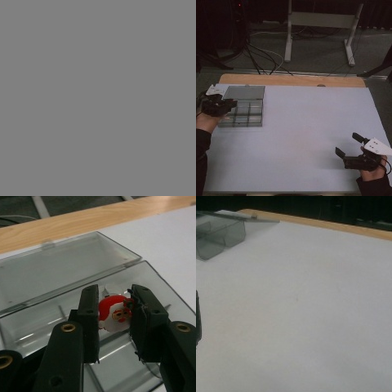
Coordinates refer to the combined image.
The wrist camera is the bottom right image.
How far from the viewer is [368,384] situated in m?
0.19

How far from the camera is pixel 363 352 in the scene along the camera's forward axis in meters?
0.22

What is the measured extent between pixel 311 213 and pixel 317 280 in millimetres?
1621

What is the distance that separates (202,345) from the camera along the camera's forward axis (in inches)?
9.18

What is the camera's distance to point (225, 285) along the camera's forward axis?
325 mm

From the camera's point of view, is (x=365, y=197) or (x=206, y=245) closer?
(x=206, y=245)

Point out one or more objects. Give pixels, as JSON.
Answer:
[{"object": "box", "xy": [199, 231]}]

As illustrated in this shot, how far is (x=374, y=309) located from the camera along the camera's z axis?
268mm

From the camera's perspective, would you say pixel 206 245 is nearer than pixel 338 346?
No

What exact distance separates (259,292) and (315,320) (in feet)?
0.32

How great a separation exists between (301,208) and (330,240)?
1510mm

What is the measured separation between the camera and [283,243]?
1.423 feet

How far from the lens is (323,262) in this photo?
0.36m

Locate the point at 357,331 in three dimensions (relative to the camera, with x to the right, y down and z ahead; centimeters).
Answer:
(6.9, 4.1, 24.1)

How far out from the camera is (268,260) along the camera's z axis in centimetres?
38.1

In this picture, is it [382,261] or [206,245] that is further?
[206,245]

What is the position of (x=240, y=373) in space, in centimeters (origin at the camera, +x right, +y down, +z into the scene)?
(-5.1, 7.6, 20.5)

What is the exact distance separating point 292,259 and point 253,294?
0.11 m
